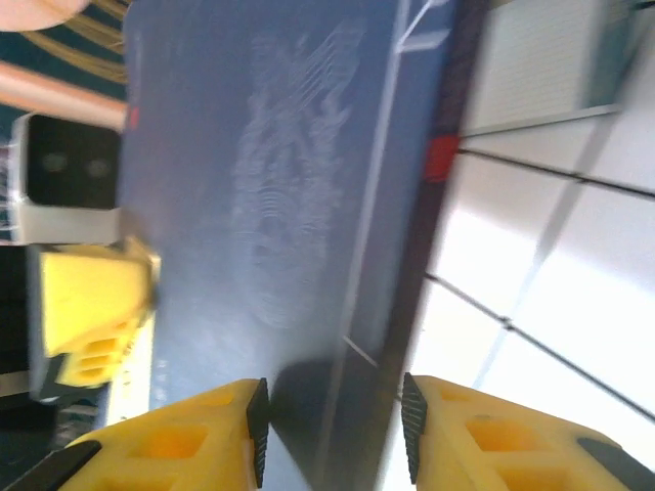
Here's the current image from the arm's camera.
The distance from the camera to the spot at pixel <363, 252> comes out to 75 millimeters.
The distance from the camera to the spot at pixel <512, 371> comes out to 254 millimeters.
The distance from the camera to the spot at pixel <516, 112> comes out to 282 millimeters.
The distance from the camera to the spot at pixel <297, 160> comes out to 89 millimeters.
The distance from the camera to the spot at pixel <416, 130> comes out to 65 millimeters.
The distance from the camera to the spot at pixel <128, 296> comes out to 126 millimeters.
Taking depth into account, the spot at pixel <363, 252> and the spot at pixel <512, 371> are 224 millimeters apart.
